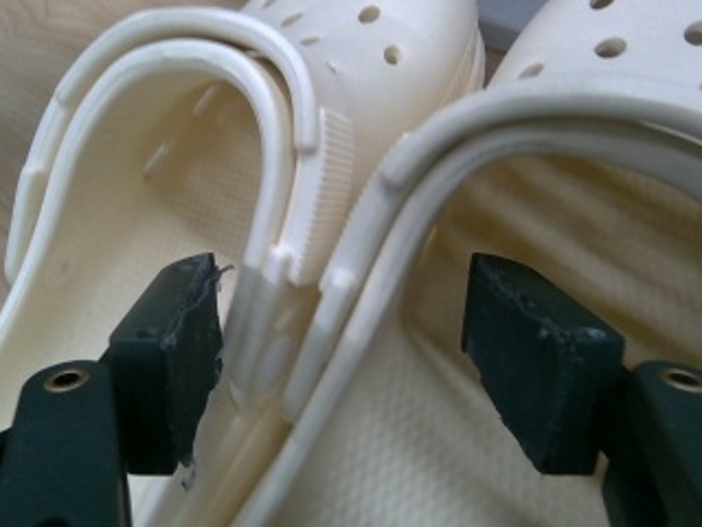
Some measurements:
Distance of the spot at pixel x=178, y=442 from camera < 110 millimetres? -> yes
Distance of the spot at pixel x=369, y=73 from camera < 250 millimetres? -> yes
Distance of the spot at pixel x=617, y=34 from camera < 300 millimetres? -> yes
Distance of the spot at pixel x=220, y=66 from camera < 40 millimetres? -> no
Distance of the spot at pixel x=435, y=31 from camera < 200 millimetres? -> yes
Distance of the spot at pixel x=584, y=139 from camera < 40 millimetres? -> no
